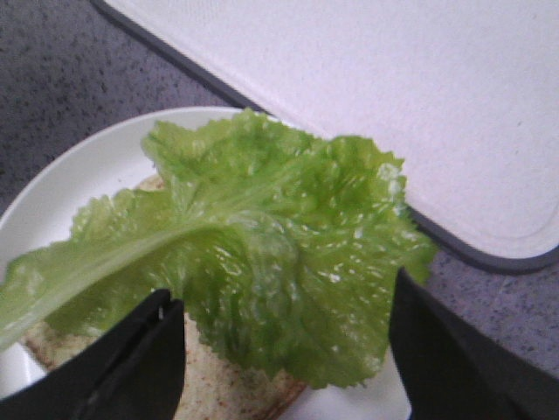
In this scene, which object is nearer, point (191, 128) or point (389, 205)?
point (389, 205)

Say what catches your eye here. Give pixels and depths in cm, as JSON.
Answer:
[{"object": "lettuce", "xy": [261, 246], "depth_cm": 16.0}]

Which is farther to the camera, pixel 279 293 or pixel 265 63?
pixel 265 63

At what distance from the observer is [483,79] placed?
0.830 ft

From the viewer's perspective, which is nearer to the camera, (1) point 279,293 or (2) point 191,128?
(1) point 279,293

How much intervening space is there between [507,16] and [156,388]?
0.295m

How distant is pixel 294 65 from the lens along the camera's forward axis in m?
0.251

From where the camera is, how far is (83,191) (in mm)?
209

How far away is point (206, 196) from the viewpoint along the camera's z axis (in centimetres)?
17.2

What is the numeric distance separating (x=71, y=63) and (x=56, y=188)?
90 mm

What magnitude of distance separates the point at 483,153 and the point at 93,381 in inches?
8.65

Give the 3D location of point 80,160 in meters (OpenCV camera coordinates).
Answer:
(-0.093, -0.019, 0.206)

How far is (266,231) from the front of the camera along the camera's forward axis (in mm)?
165

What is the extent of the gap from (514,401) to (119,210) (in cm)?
14.5

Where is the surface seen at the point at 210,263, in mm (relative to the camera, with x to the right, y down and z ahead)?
(-26, 24, 164)

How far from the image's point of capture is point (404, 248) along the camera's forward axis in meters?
0.157

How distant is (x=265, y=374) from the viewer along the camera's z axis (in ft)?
0.494

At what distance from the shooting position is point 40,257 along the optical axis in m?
0.153
